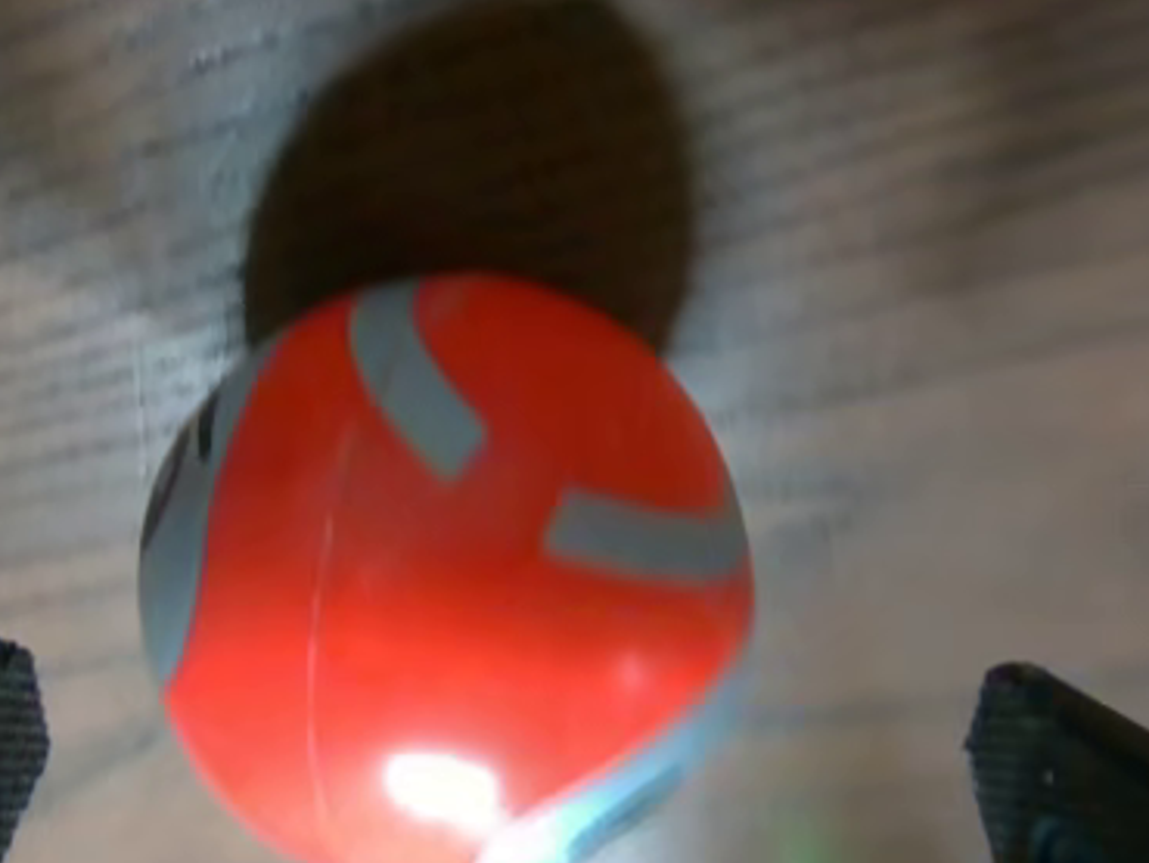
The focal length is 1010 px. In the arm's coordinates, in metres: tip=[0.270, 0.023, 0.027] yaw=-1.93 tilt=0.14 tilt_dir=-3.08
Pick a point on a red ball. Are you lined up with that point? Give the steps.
Red ball: pixel (448, 588)
Going straight down, the gripper lands at: (494, 735)
Offset right in the picture ≈ -0.004 m
Offset up in the picture ≈ 0.022 m
Picture right, in the arm's axes = (cos(yaw), sin(yaw)) = (cos(-1.93), sin(-1.93)) = (-0.352, -0.936)
Picture up, in the arm's axes = (-sin(yaw), cos(yaw)) = (0.936, -0.352)
Move = offset right × picture right + offset up × picture up = -0.004 × (-0.352, -0.936) + 0.022 × (0.936, -0.352) = (0.022, -0.004) m
Target = tip + move = (0.270, 0.023) + (0.022, -0.004) = (0.292, 0.019) m
Distance to move = √(0.022² + (-0.004)²) = 0.022 m
Lined up (within 0.02 m)? 0.022 ≥ 0.02, so no
